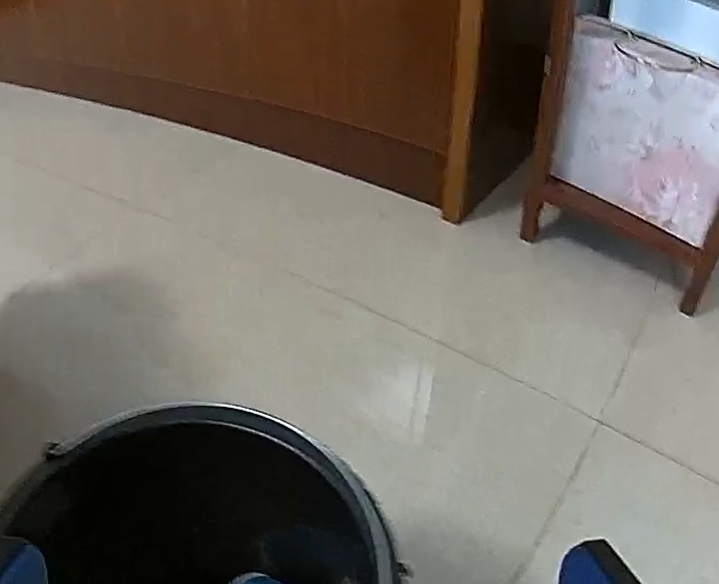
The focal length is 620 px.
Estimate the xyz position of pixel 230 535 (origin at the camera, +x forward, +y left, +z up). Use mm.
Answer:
(437, 97, -185)

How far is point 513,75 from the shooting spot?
3.086 feet

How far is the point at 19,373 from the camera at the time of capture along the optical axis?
2.335 feet

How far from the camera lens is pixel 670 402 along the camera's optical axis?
0.712m

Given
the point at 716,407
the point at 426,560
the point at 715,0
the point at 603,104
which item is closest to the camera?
the point at 426,560

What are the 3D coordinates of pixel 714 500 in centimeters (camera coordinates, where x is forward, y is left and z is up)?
(59.7, -41.7, -22.4)

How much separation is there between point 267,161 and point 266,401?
1.900 ft

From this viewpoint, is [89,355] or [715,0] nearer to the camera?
[89,355]

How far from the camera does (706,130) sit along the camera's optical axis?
713mm

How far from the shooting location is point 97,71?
4.326 ft

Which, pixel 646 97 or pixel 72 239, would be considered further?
pixel 72 239

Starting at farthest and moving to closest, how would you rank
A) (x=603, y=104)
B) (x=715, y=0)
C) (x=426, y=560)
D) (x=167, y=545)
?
1. (x=715, y=0)
2. (x=603, y=104)
3. (x=426, y=560)
4. (x=167, y=545)

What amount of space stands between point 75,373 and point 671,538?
0.735 meters

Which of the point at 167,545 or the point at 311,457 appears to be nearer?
the point at 311,457

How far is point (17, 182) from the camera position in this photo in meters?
1.112

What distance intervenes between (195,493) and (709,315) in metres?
0.805

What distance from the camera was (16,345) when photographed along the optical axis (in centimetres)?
75.3

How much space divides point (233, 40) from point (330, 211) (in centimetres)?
37.8

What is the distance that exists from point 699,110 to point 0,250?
43.22 inches

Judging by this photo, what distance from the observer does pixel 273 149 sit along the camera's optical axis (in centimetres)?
115.2

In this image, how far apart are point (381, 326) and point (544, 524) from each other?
1.093ft

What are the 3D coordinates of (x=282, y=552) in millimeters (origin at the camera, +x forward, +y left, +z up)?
(433, 56, -196)

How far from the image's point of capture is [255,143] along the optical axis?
117.3 centimetres
